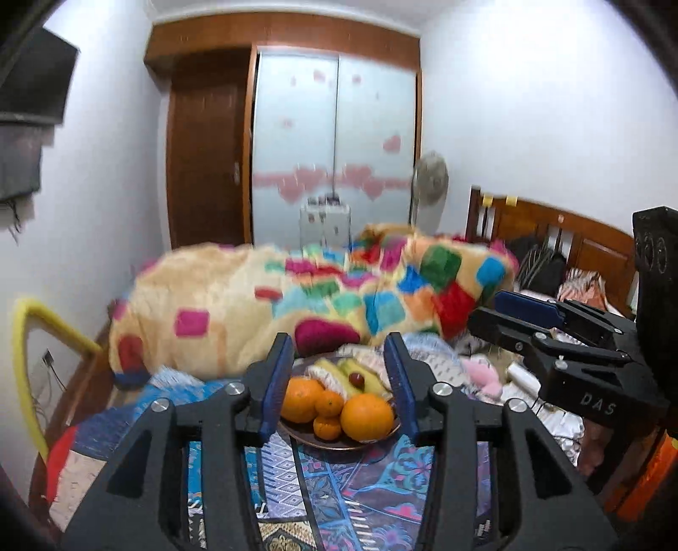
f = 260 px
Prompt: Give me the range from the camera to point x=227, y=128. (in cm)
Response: 214.8 cm

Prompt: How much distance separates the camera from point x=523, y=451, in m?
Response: 0.047 m

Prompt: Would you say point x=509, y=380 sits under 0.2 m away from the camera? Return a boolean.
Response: false

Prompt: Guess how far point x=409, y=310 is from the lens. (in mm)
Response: 697 mm

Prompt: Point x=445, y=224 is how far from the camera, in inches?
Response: 78.0 in

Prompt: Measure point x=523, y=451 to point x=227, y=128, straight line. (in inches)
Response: 111.6 in

